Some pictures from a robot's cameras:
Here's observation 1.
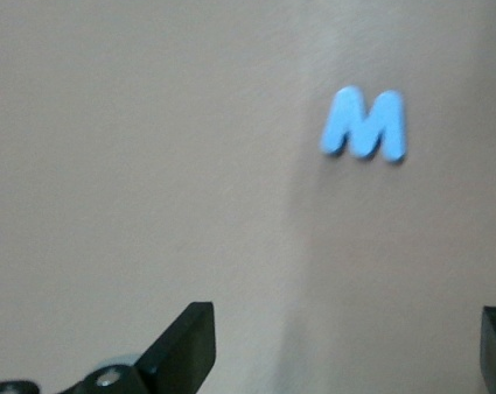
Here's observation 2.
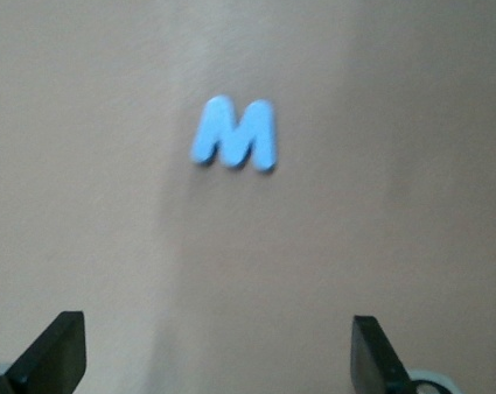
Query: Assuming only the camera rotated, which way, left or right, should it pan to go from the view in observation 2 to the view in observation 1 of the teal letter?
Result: left
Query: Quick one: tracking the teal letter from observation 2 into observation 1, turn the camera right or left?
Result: right
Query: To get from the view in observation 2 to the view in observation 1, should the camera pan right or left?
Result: left
